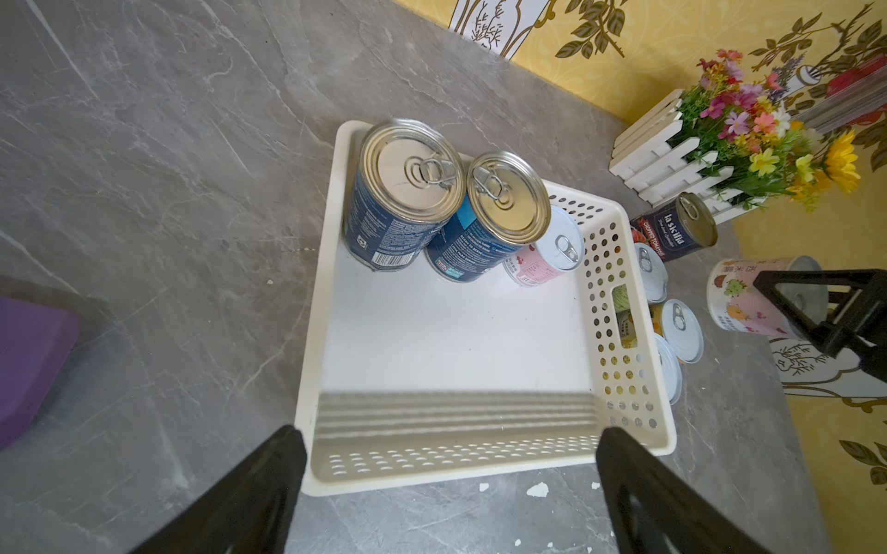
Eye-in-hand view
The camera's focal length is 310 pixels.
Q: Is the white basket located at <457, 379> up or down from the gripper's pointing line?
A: Move the gripper down.
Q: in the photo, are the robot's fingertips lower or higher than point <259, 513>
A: In the photo, the robot's fingertips appear higher than point <259, 513>.
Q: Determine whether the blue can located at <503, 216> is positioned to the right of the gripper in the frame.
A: Yes.
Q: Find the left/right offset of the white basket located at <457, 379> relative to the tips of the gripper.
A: 1.3 centimeters to the right.
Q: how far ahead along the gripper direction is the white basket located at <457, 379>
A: Something like 17.2 centimeters.
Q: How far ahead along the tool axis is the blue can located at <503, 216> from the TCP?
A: Estimated 19.1 centimeters.
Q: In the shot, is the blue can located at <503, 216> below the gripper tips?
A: No.
